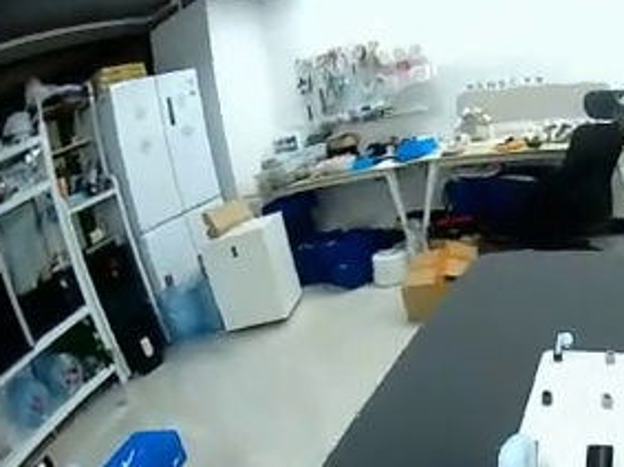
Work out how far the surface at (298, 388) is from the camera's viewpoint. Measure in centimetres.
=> 208.8cm
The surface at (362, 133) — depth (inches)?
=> 144.6in
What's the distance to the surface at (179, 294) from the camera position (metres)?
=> 3.174m
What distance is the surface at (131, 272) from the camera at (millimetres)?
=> 3142mm
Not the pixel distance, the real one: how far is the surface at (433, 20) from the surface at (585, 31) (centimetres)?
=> 106.2cm
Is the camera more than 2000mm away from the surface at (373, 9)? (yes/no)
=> Yes
